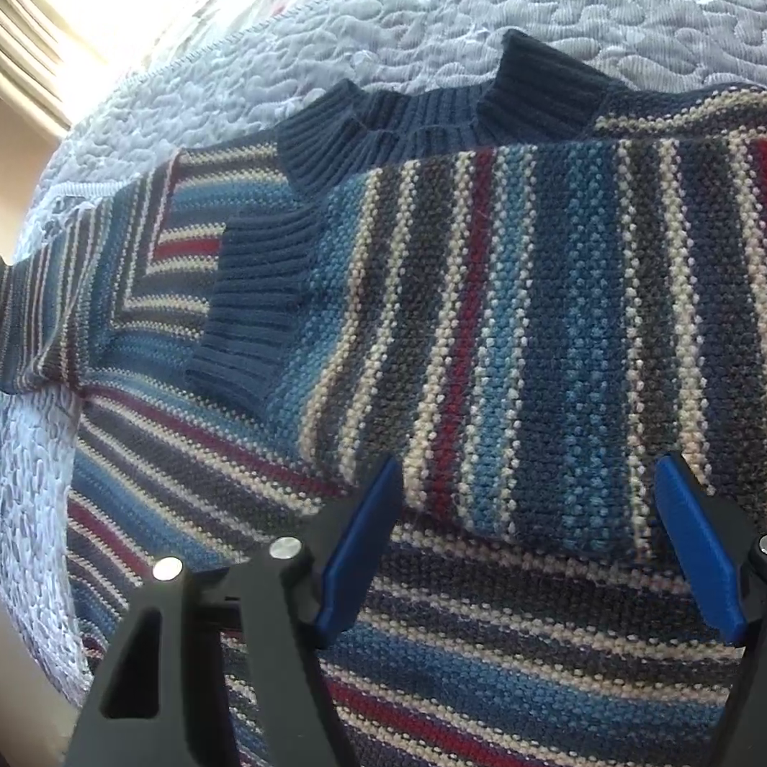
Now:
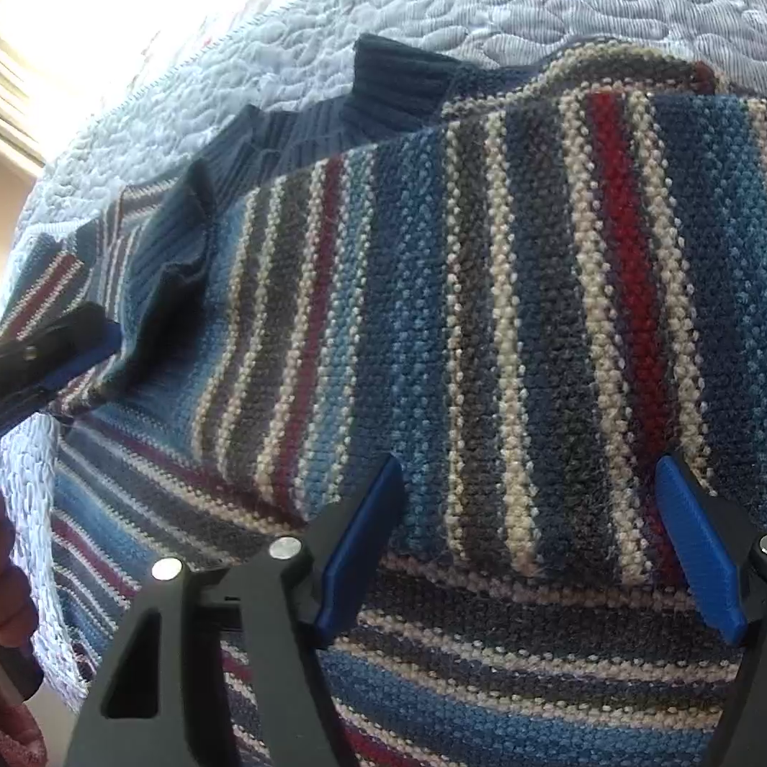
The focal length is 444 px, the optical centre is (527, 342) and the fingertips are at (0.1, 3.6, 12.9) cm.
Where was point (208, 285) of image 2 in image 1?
[317, 266]
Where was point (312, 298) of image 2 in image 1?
[462, 294]
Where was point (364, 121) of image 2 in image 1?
[508, 119]
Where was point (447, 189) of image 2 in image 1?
[621, 204]
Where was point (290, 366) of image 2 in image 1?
[436, 363]
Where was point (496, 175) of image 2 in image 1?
[672, 200]
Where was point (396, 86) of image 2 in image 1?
[547, 89]
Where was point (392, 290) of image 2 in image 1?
[565, 296]
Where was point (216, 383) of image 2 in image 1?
[333, 375]
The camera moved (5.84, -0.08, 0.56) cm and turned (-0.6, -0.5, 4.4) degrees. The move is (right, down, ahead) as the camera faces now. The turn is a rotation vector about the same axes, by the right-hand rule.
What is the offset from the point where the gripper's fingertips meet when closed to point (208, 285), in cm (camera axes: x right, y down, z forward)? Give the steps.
Match in image 1: (317, 266)
Lens distortion: too large to triangulate
Depth ≈ 16.6 cm
Right of the camera ≈ -14.8 cm
Down from the camera ≈ -2.7 cm
From the fingertips = (right, down, depth) - fingertips = (-14.8, -2.7, 16.6) - (0.1, 3.6, 12.9) = (-14.9, -6.3, 3.7) cm
Between the fingers? no
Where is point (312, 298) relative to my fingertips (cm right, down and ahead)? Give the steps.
Match in image 1: (462, 294)
Lens distortion: too large to triangulate
Depth ≈ 15.4 cm
Right of the camera ≈ -8.2 cm
Down from the camera ≈ -1.7 cm
From the fingertips = (right, down, depth) - fingertips = (-8.2, -1.7, 15.4) - (0.1, 3.6, 12.9) = (-8.3, -5.3, 2.5) cm
Between the fingers? no
